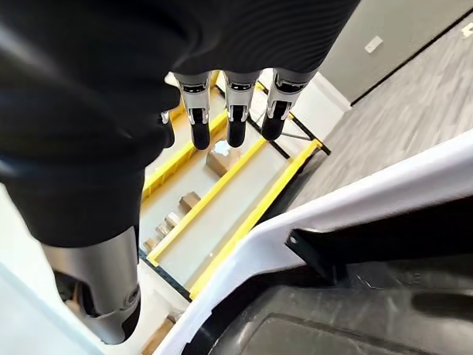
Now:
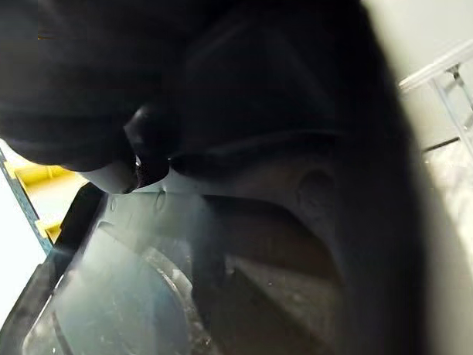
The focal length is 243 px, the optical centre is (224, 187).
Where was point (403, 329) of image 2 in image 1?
on the gripper
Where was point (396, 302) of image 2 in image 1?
on the gripper
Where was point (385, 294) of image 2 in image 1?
on the gripper
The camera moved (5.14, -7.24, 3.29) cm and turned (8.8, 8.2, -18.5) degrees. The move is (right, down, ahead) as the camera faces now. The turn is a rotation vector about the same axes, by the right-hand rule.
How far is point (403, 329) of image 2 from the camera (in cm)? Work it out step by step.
Same point in image 1: it moves with the camera, so can't triangulate
Depth by eye ≈ 4.9 cm
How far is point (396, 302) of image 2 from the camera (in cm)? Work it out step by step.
Same point in image 1: it moves with the camera, so can't triangulate
Depth by eye ≈ 5.4 cm
